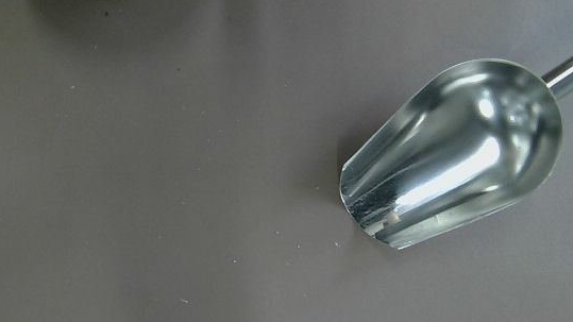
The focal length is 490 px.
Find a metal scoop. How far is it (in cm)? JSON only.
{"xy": [474, 140], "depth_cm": 32.9}
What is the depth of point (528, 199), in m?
0.35
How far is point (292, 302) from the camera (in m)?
0.36
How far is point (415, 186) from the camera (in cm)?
34.0
